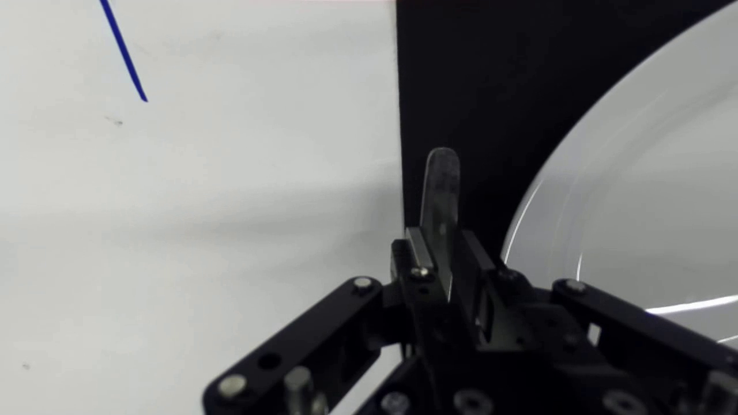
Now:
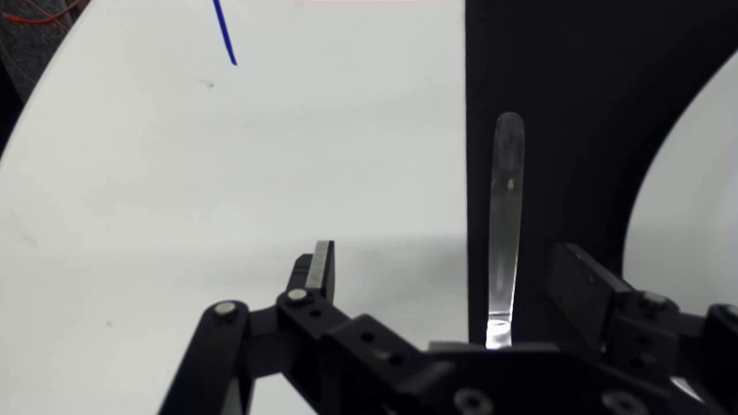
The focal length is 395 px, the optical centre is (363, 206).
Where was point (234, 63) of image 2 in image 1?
[144, 99]
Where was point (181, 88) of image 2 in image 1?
[84, 124]
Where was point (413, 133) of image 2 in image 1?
[346, 169]
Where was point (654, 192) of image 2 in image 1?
[579, 226]
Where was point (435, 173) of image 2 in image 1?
[371, 207]
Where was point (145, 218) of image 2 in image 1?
[57, 258]
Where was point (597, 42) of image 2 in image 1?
[527, 83]
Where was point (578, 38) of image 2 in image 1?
[509, 79]
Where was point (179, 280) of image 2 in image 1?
[104, 317]
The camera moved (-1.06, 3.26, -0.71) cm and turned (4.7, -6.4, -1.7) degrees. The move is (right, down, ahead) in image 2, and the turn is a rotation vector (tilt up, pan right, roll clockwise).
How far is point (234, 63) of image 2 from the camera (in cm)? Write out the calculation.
Match in image 1: (144, 99)
Lens distortion: small
Without the rotation = (144, 99) rotated by (-4.7, 6.4, 1.7) degrees = (204, 132)
Disparity in y = 132 - 63 = 69 px
Pixels from centre = 132 - 206 = -74 px
Depth = (focal length · move down - pixels from centre · move ahead) / disparity = (395 · 3.26 - (-74) · (-0.71)) / 69 = (1287.7 - 52.54) / 69 = 1235.16 / 69 = 17.9 cm
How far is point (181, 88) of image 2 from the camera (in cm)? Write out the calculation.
Match in image 1: (84, 124)
Lens distortion: small
Without the rotation = (84, 124) rotated by (-4.7, 6.4, 1.7) degrees = (151, 155)
Disparity in y = 155 - 88 = 67 px
Pixels from centre = 155 - 206 = -51 px
Depth = (focal length · move down - pixels from centre · move ahead) / disparity = (395 · 3.26 - (-51) · (-0.71)) / 67 = (1287.7 - 36.21) / 67 = 1251.49 / 67 = 18.7 cm
